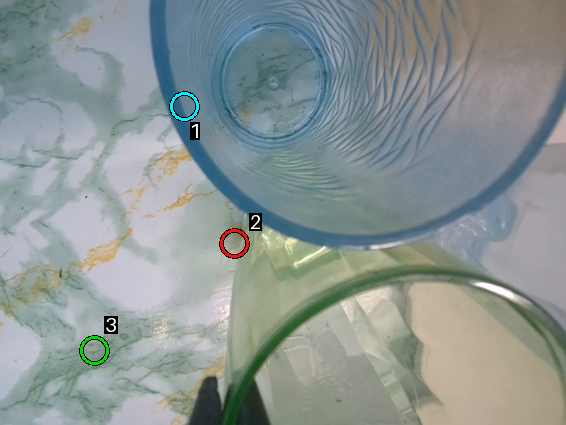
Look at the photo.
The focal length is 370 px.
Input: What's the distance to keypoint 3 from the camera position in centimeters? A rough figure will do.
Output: 22
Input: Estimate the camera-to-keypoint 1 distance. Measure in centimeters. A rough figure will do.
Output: 7
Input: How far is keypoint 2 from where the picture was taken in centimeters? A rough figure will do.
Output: 22
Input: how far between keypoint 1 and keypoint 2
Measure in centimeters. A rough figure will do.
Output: 16
